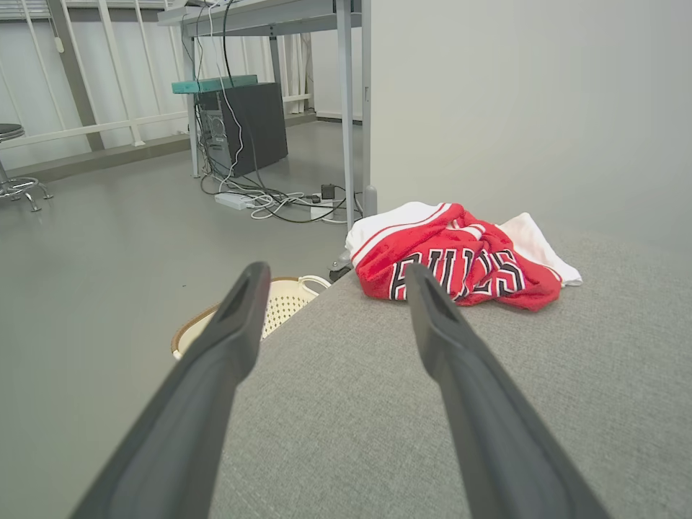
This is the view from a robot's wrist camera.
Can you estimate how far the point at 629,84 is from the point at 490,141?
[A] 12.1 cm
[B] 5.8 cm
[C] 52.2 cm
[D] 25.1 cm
D
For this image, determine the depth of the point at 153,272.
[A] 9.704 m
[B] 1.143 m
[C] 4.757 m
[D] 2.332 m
B
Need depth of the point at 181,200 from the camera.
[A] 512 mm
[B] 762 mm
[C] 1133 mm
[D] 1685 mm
D
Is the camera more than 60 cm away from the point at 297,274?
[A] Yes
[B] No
A
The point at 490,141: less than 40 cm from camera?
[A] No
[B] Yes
A
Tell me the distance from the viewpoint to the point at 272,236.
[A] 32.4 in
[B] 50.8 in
B
